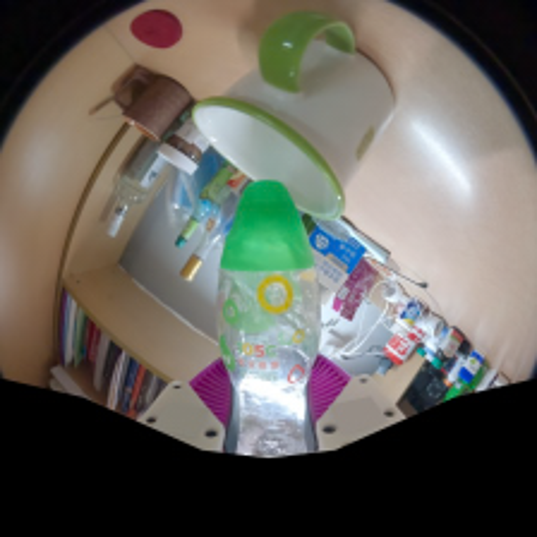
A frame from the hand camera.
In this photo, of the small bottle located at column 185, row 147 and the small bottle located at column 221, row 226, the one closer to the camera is the small bottle located at column 185, row 147.
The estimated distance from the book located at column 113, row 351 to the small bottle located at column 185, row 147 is 42 centimeters.
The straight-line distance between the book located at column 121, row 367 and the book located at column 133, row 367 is 3 centimeters.
